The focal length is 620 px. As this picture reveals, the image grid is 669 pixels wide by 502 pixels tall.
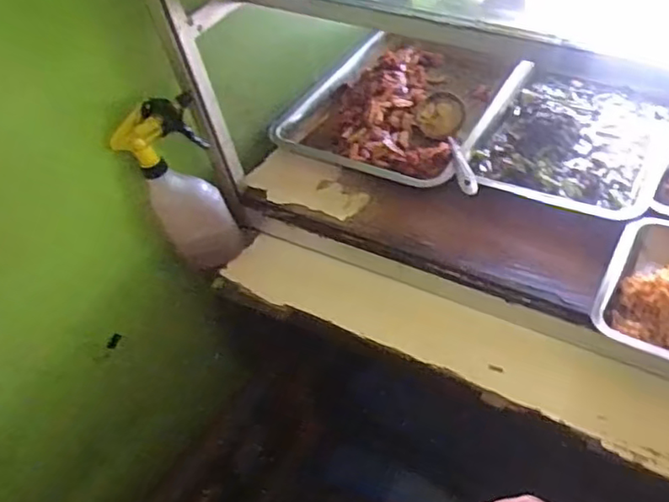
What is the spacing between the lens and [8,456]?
776 millimetres

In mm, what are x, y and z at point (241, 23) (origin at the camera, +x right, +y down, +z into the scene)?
(-124, -320, 924)

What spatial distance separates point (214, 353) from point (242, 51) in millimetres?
439

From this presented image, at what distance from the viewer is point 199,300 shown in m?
0.89

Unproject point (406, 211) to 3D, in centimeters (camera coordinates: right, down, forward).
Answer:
(9.6, -4.9, 79.1)

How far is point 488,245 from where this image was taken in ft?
2.43

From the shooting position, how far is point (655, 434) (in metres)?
0.59

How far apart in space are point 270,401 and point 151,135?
1.274ft

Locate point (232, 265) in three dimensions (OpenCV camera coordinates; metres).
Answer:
(-0.133, 0.023, 0.877)

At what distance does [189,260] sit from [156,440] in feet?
0.86

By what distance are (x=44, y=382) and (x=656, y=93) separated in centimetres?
93.6

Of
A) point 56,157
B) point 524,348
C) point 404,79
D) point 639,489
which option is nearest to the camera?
point 639,489

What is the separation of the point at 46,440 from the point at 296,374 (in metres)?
0.31

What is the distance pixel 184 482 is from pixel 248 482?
90 mm

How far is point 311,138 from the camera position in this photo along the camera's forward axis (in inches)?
36.85

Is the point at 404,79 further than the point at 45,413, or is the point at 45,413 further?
the point at 404,79

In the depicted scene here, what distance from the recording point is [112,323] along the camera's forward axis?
0.85 metres

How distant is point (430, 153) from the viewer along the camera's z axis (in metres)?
0.84

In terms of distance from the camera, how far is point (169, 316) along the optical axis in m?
0.88

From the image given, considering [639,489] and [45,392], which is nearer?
[639,489]

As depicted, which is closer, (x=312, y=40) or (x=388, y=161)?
(x=388, y=161)

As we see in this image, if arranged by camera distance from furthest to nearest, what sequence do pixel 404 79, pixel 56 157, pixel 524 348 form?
pixel 404 79 > pixel 56 157 > pixel 524 348

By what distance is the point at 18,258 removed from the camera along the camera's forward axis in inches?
31.11
